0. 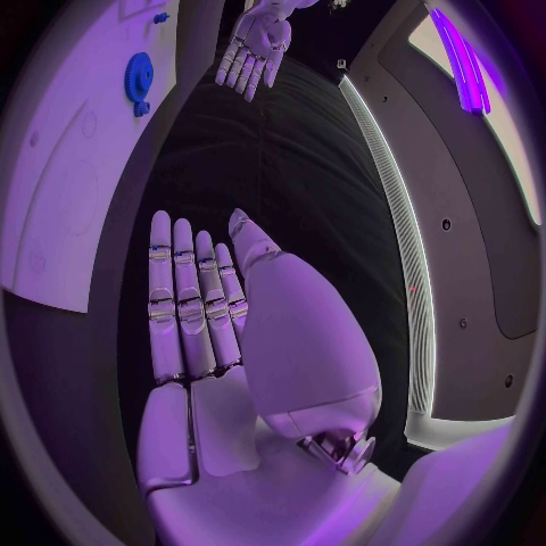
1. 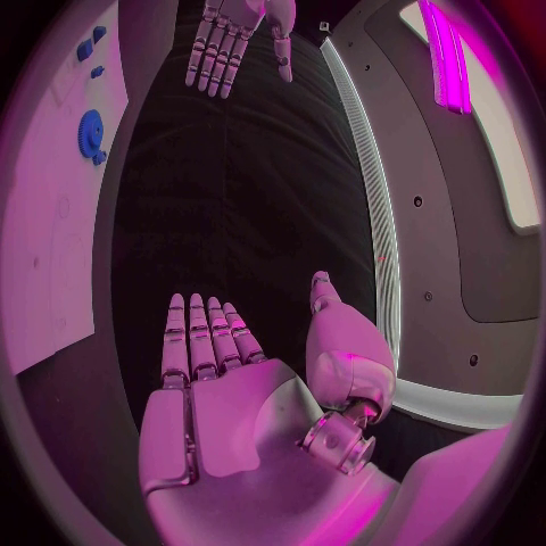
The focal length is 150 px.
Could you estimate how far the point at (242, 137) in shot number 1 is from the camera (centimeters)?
About 68.0cm
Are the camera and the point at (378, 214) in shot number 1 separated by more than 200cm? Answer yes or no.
No
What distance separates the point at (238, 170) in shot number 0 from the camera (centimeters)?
About 61.6cm
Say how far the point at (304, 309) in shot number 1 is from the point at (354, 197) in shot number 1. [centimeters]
About 97.4cm
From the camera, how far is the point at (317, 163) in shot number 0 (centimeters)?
About 86.8cm
